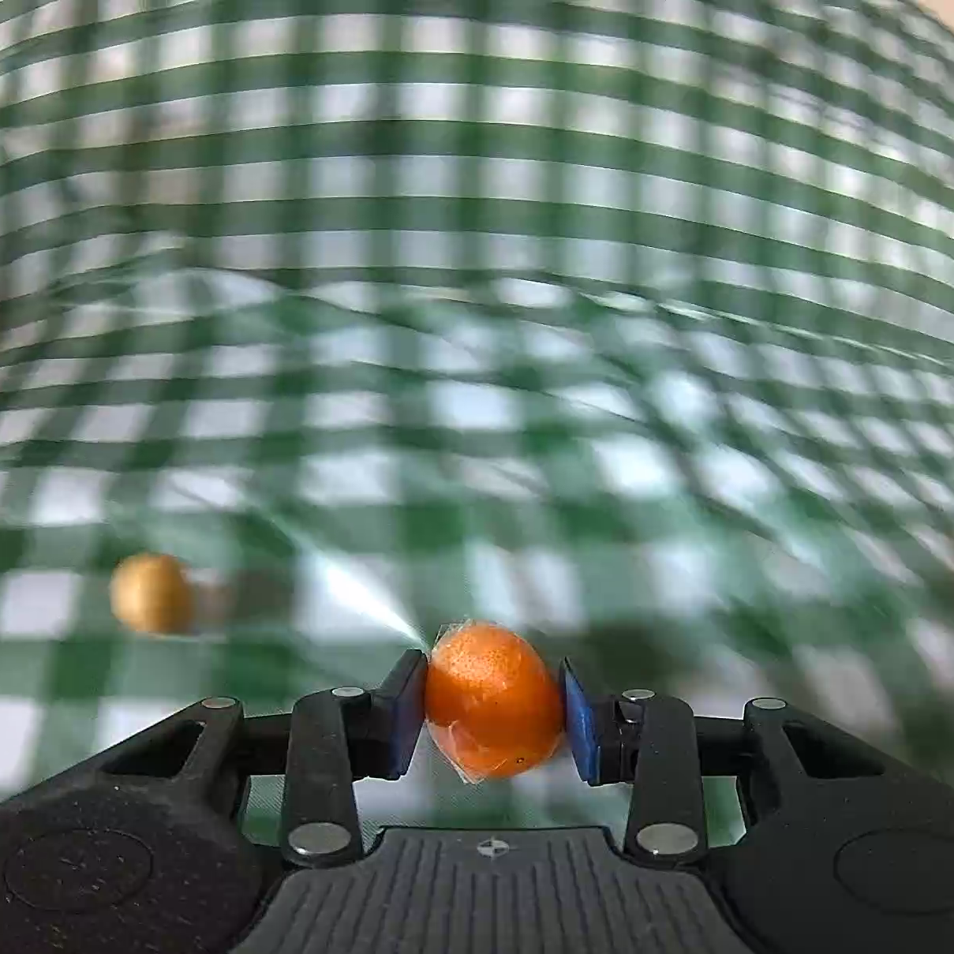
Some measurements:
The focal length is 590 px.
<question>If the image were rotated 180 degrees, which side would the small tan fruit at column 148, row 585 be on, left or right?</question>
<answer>right</answer>
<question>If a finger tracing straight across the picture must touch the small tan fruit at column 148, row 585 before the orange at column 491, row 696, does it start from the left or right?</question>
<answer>left</answer>
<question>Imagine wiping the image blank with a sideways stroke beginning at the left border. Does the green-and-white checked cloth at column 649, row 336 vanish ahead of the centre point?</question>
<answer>no</answer>
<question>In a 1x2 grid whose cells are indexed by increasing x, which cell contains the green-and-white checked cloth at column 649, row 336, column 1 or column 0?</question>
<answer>column 1</answer>
